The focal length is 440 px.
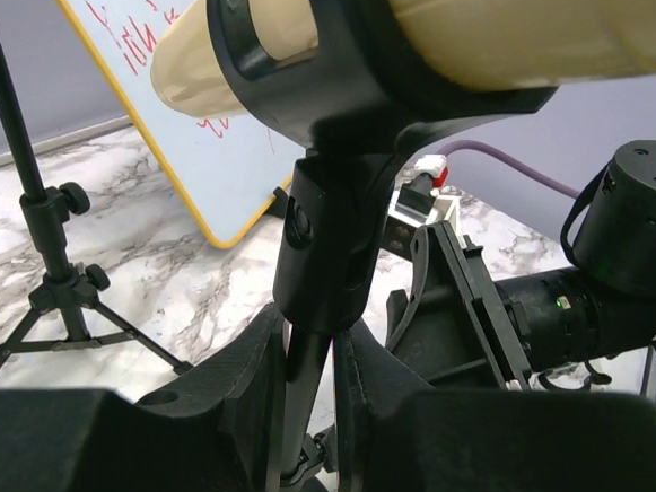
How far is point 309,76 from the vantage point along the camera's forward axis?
7.0 centimetres

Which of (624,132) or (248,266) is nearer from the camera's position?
(248,266)

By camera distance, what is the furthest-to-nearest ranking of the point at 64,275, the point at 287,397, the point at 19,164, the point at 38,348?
the point at 38,348 > the point at 64,275 > the point at 19,164 > the point at 287,397

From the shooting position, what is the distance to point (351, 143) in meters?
0.083

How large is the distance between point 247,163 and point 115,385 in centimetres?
26.6

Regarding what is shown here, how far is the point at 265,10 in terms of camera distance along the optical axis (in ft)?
0.236

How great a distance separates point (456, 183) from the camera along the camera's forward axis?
698 millimetres

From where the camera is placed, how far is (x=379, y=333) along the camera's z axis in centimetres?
44.6

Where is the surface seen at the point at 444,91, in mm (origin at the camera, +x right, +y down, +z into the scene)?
(17, -22, 63)

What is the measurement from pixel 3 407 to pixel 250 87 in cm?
6.3

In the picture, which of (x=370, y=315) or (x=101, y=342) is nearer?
(x=101, y=342)

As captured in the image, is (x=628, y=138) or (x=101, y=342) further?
(x=628, y=138)

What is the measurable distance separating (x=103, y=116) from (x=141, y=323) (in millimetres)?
370

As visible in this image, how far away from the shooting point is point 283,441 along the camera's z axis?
12.6cm

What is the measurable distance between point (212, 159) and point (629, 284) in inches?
14.78

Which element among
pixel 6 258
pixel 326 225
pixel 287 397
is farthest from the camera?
pixel 6 258

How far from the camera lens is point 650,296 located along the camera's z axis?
0.225 metres

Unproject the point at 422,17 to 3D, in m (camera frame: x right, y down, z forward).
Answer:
(0.012, -0.029, 0.057)

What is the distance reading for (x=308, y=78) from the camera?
0.071 m

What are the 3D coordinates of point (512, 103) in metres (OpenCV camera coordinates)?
(0.027, -0.021, 0.066)

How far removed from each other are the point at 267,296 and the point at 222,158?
15.2 cm

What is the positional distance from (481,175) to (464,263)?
496mm

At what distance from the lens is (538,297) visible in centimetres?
23.4
